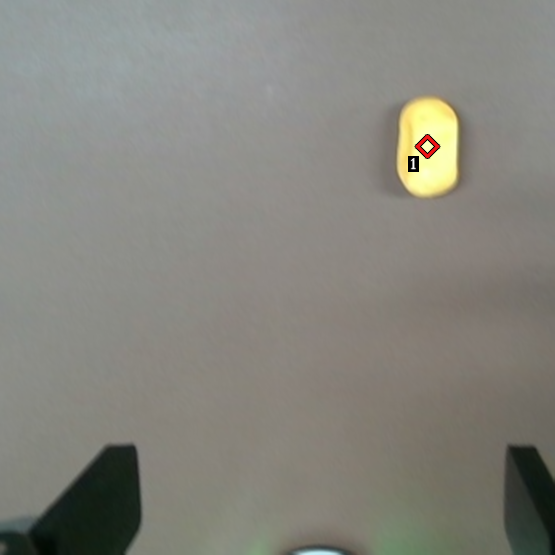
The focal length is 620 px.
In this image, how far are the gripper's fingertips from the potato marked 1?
44.0 cm
